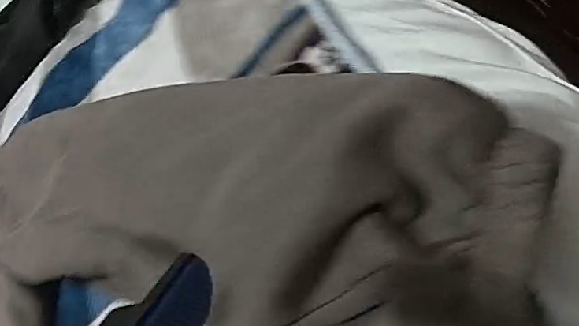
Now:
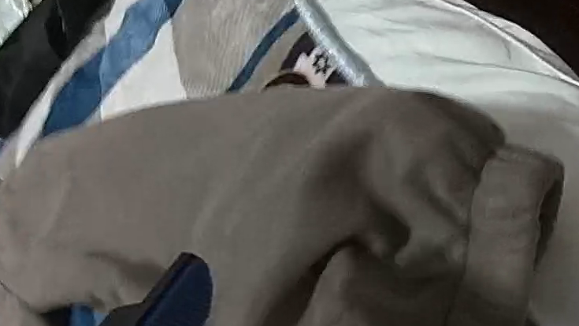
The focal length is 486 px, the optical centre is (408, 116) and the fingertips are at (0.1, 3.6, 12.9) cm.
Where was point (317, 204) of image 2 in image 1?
[340, 176]
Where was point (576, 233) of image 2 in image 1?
[572, 221]
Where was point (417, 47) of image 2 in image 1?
[423, 46]
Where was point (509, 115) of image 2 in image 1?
[511, 108]
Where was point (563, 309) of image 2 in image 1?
[560, 285]
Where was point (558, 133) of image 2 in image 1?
[555, 127]
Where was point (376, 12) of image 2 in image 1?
[383, 11]
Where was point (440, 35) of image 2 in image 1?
[444, 36]
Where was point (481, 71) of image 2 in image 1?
[483, 70]
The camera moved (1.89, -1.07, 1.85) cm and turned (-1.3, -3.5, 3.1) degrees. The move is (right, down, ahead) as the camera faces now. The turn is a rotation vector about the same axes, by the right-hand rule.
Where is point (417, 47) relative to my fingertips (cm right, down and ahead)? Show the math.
Same point in image 1: (423, 46)
Lens distortion: small
Corrected for the turn = (423, 46) rotated by (1.3, 3.5, -3.1) degrees = (449, 33)
Shift in x = 449 - 417 = 32 px
Pixels from centre = 449 - 408 = 41 px
Depth = (focal length × move right - pixels from centre × move ahead) / shift = (486 × 1.89 - 41 × 1.85) / 32 = (918.54 - 75.85) / 32 = 842.69 / 32 = 26.3 cm
Right of the camera = (x - centre x) × depth / focal length = (417 - 408) × 26.3 / 486 = 0.5 cm
Down from the camera = (y - centre y) × depth / focal length = (47 - 116) × 26.3 / 486 = -3.7 cm
Offset = (right, down, depth) - fingertips = (0.5, -3.7, 26.3) - (0.1, 3.6, 12.9) = (0.4, -7.3, 13.4) cm
Would the fingertips close on that exact spot? no
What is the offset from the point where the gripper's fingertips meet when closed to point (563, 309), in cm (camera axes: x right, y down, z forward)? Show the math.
Same point in image 1: (560, 285)
Lens distortion: too large to triangulate
Estimated depth ≈ 16.2 cm
Right of the camera ≈ 5.7 cm
Down from the camera ≈ 7.1 cm
Offset = (right, down, depth) - fingertips = (5.7, 7.1, 16.2) - (0.1, 3.6, 12.9) = (5.6, 3.5, 3.3) cm
Would the fingertips close on that exact spot? no
